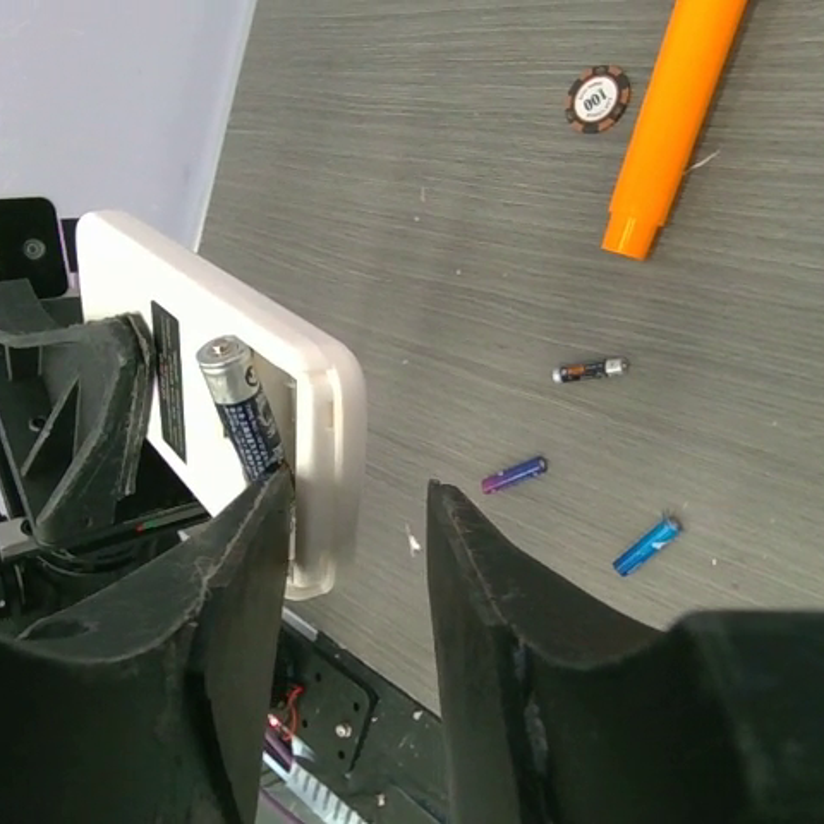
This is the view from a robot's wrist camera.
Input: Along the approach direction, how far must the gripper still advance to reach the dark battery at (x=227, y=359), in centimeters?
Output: Approximately 1.3 cm.
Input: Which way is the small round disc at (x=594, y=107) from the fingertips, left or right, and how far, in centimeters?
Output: It's 13.7 cm to the right.
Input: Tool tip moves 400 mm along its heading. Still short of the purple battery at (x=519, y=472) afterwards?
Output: no
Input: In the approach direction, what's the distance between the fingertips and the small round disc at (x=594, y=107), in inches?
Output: That'd be 13.5 in.
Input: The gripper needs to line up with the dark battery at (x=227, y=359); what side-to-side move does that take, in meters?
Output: My estimate is 0.023 m to the left.
